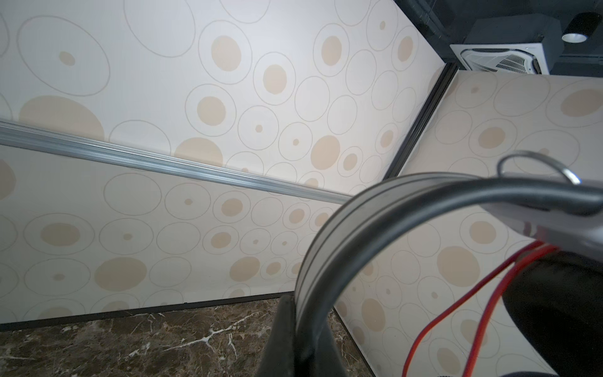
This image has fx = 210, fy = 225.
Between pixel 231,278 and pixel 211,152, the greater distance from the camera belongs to pixel 231,278.
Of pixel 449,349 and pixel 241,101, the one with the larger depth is pixel 449,349.
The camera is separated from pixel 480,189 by 6.3 cm.
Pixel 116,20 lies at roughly 34.5 cm from the camera.
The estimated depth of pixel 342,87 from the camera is 57.2 cm.
